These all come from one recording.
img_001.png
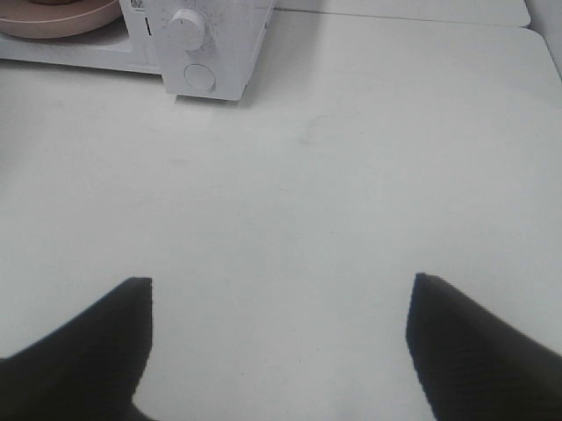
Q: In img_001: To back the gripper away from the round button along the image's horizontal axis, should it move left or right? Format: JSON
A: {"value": "right"}
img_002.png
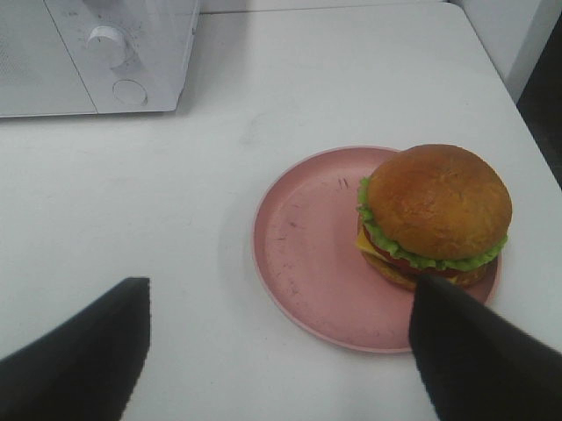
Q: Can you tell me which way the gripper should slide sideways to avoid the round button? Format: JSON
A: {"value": "right"}
